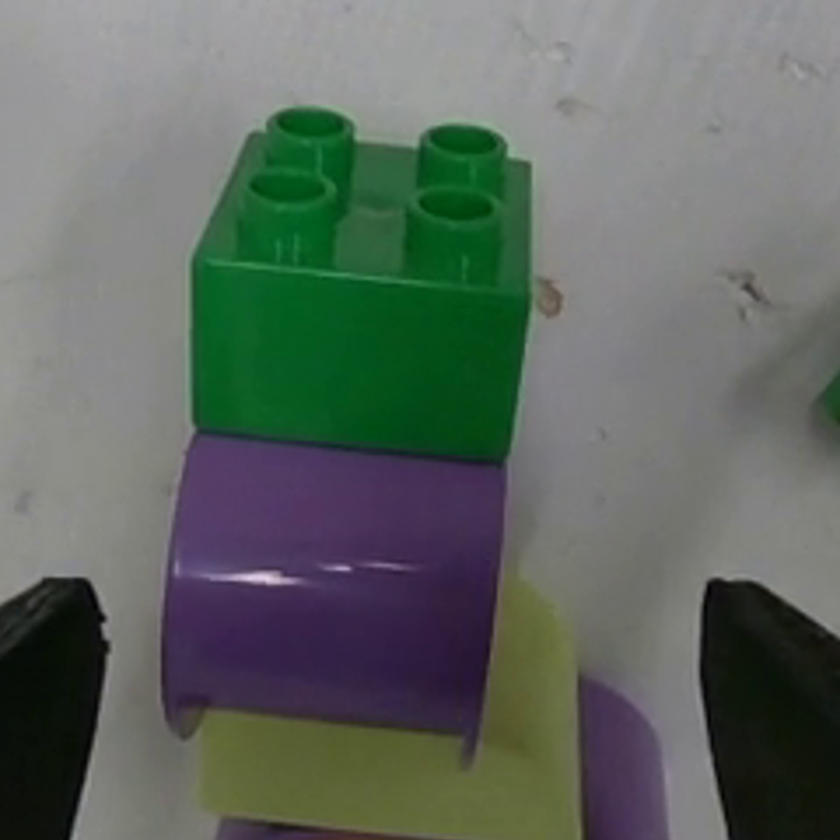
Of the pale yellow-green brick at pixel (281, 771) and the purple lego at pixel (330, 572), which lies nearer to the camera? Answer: The purple lego.
